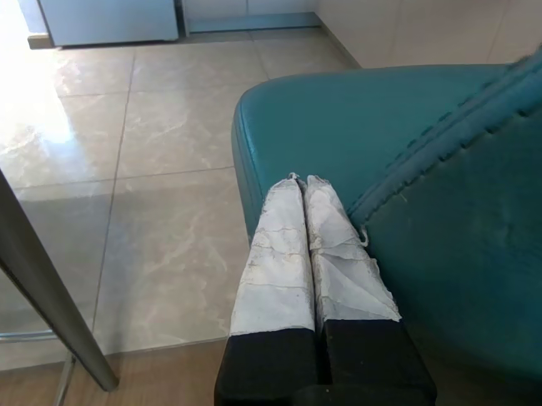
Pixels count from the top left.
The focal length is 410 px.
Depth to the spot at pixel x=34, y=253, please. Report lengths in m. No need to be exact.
0.5 meters
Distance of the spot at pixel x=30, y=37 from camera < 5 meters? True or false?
true
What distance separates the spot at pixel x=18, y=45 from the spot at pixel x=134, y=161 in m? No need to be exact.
1.3 meters
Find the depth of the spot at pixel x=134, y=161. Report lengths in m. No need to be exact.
1.4 meters
